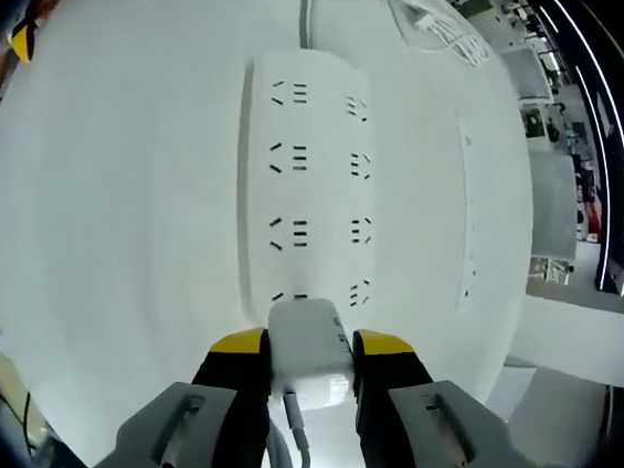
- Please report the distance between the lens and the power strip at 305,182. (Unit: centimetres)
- About 13.9 cm.
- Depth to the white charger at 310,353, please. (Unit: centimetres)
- About 8.6 cm.
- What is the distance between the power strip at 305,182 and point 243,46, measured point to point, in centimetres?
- About 13.2 cm.
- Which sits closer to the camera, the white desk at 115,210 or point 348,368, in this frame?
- Point 348,368.
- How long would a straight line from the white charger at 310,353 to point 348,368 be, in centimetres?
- About 1.6 cm.
